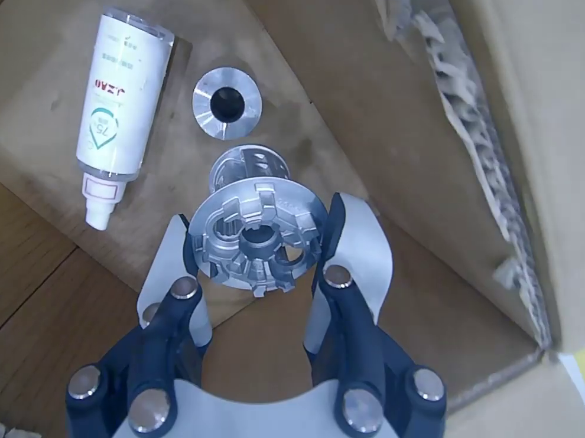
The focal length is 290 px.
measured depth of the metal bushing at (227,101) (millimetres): 197
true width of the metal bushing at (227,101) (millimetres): 47
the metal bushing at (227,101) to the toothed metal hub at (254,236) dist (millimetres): 117
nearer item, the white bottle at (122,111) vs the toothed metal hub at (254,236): toothed metal hub
